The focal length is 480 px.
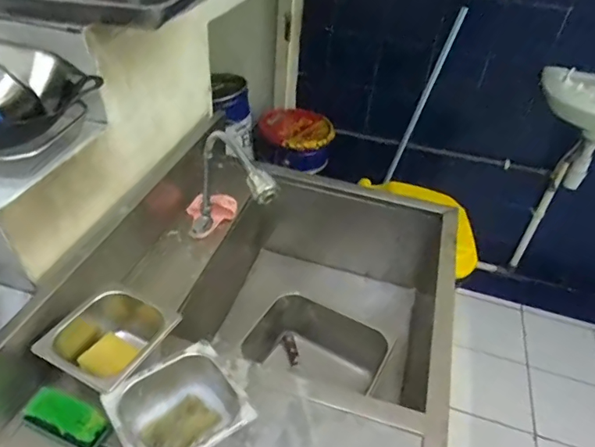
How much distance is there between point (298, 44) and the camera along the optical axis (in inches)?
83.44

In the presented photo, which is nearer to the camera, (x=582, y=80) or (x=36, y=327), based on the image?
(x=36, y=327)

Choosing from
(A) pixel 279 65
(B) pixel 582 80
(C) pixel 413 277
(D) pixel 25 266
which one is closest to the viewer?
(D) pixel 25 266

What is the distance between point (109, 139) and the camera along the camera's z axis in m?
0.959

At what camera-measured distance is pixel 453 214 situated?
1309 mm

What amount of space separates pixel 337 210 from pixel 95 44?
2.620 feet

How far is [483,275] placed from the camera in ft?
7.876

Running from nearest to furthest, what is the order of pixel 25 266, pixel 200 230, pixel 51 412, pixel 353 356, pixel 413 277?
pixel 51 412 → pixel 25 266 → pixel 200 230 → pixel 353 356 → pixel 413 277

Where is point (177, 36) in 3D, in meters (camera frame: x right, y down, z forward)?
(-0.257, -0.401, 1.025)

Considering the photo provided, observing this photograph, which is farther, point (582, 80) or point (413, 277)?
point (582, 80)

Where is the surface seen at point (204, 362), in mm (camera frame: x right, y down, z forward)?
(-149, 222, 765)

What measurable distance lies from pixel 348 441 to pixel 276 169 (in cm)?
77.8

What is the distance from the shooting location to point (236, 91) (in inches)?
73.90

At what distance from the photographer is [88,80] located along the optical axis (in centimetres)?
80.4

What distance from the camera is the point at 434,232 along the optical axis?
53.38 inches

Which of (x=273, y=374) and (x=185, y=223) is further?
(x=185, y=223)

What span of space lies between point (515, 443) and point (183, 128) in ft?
5.112

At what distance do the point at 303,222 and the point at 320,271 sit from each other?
16.3 centimetres

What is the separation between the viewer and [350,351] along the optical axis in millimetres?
1238

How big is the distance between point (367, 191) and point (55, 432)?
946mm

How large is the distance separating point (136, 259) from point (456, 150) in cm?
147.8

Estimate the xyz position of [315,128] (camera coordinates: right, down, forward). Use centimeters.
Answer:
(7.8, -40.3, 203.2)

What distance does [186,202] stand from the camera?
122.4 cm
